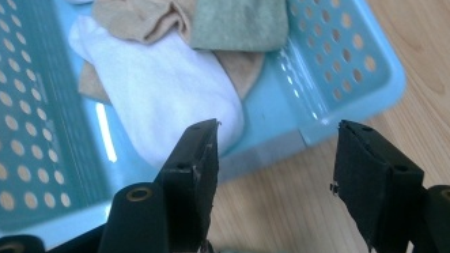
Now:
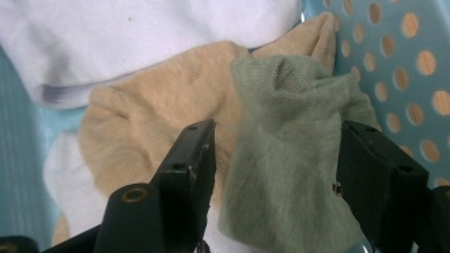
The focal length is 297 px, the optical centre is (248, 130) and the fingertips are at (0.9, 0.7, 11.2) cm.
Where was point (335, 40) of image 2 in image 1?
out of view
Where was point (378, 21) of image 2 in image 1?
out of view
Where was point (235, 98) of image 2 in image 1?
out of view
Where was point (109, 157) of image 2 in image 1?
[116, 16]
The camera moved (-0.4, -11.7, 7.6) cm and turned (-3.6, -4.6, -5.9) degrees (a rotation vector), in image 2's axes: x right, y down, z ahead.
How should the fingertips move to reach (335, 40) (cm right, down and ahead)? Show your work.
Same point in image 1: out of view, so can't triangulate
Estimated depth: about 15.7 cm
Right of the camera = (x - centre x) * depth / focal length = (335 - 248) * 15.7 / 297 = 4.6 cm
Down from the camera = (y - centre y) * depth / focal length = (40 - 130) * 15.7 / 297 = -4.8 cm
Offset = (right, down, depth) - fingertips = (4.6, -4.8, 15.7) - (0.9, 0.7, 11.2) = (3.7, -5.5, 4.5) cm
Would the fingertips close on that exact spot? no
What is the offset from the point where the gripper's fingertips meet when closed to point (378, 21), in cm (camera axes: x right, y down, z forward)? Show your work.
Same point in image 1: out of view, so can't triangulate
Estimated depth: about 12.2 cm
Right of the camera = (x - centre x) * depth / focal length = (378 - 248) * 12.2 / 297 = 5.3 cm
Down from the camera = (y - centre y) * depth / focal length = (21 - 130) * 12.2 / 297 = -4.5 cm
Offset = (right, down, depth) - fingertips = (5.3, -4.5, 12.2) - (0.9, 0.7, 11.2) = (4.4, -5.2, 1.0) cm
Would the fingertips close on that exact spot? no
